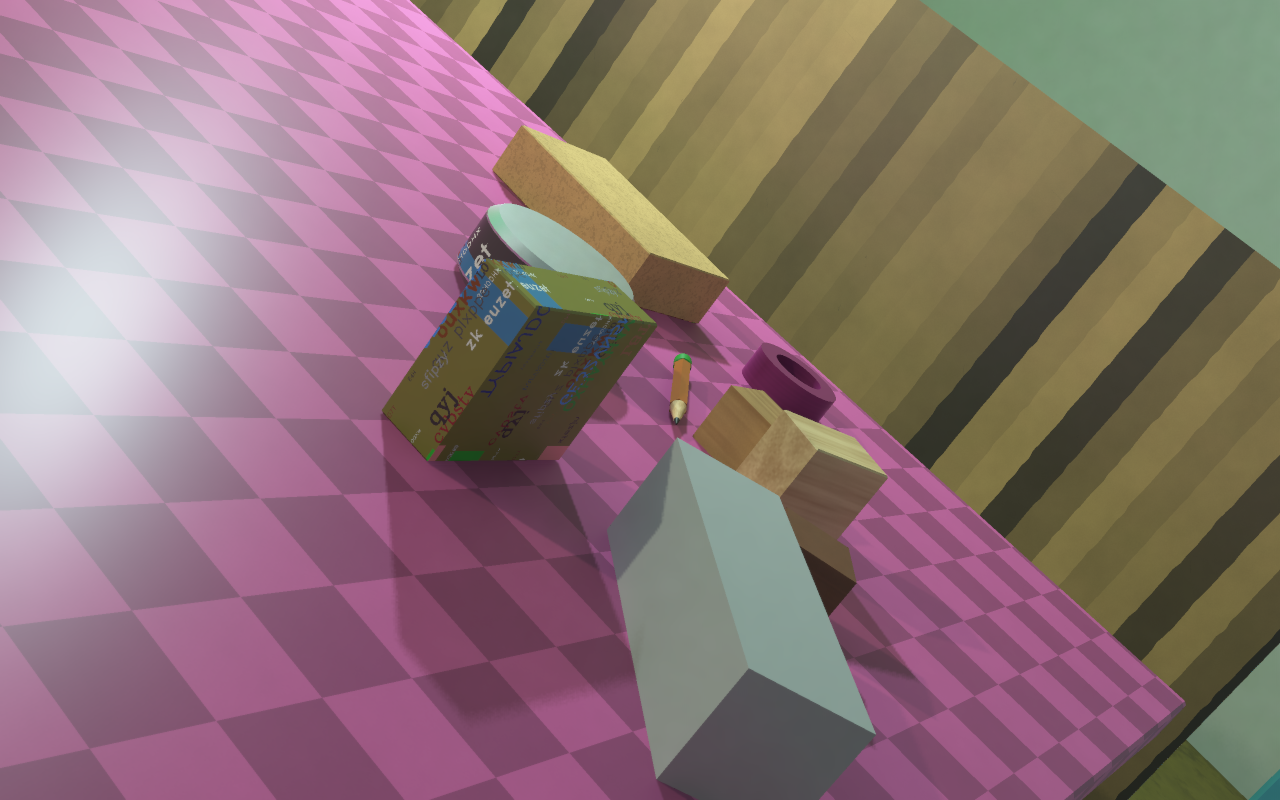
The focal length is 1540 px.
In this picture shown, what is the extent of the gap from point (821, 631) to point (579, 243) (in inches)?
12.38

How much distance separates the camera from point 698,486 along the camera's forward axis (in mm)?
547

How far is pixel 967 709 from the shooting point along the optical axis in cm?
66.9

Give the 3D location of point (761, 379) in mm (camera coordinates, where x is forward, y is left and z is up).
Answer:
(876, -69, 12)

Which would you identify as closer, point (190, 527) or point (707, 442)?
point (190, 527)

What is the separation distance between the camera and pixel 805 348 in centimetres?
130.2

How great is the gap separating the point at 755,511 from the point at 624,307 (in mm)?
93

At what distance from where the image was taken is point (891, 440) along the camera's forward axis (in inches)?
38.54

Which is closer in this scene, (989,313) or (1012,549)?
(1012,549)

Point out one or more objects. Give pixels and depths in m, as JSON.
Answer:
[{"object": "block", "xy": [731, 638], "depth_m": 0.465}]

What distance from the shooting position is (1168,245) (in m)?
1.159

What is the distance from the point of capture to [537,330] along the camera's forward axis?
0.533 metres

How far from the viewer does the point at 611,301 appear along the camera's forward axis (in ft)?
1.908

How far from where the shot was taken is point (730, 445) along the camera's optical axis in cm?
73.2

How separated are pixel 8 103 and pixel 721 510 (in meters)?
0.305

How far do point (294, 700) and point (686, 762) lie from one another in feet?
0.423

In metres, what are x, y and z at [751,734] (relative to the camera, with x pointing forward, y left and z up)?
(0.458, -0.033, -0.099)

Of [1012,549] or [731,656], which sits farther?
[1012,549]
